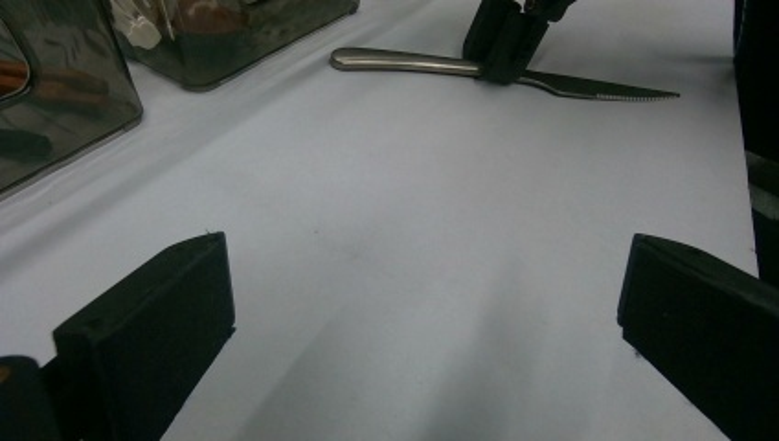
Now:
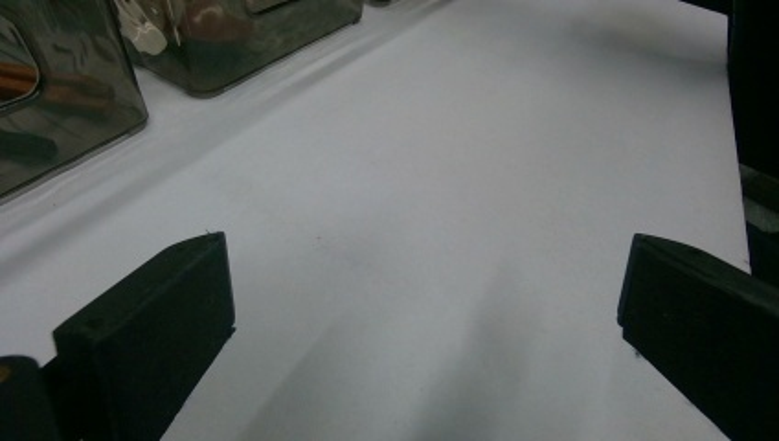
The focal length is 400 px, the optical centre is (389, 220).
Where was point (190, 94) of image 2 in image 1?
[185, 88]
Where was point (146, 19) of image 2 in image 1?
[139, 13]
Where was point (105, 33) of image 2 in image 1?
[97, 28]
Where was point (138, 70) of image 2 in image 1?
[132, 65]
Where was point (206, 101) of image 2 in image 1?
[202, 95]
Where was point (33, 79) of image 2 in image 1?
[24, 75]
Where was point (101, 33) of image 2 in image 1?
[93, 28]
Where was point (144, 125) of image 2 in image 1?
[139, 121]
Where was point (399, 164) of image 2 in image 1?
[398, 156]
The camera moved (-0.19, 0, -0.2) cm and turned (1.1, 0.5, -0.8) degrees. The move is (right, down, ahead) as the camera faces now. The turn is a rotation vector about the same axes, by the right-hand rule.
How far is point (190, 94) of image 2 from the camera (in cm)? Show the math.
Same point in image 1: (185, 88)
Lens distortion: small
With the camera's turn undone = (185, 88) rotated by (-1.1, -0.5, 0.8) degrees = (184, 93)
Shift in x = 184 − 190 = -6 px, too small to triangulate
Depth by eye ≈ 20.0 cm
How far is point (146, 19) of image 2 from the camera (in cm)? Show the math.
Same point in image 1: (139, 13)
Lens distortion: small
With the camera's turn undone = (139, 13) rotated by (-1.1, -0.5, 0.8) degrees = (139, 18)
Shift in x = 139 − 146 = -7 px, too small to triangulate
Depth by eye ≈ 18.3 cm
